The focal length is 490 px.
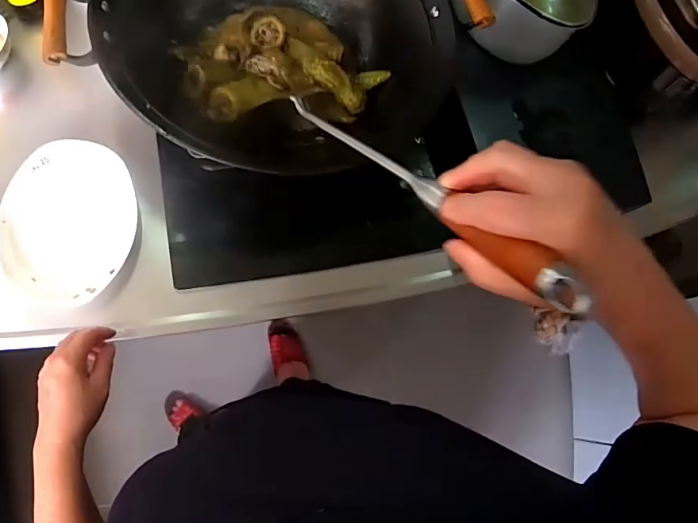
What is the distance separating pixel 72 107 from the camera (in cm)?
59.2

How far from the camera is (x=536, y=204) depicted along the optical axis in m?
0.241

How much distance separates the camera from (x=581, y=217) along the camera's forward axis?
23.9cm

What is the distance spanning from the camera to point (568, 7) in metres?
0.597

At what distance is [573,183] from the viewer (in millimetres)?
242

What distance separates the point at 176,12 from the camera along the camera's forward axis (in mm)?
496

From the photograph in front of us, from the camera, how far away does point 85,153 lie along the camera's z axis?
0.528m
